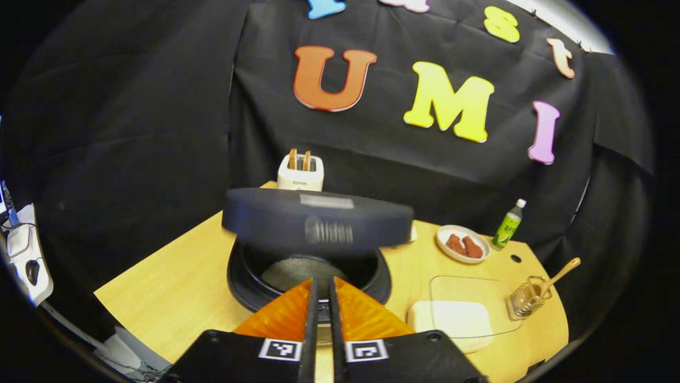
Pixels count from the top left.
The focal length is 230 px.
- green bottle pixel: (508, 228)
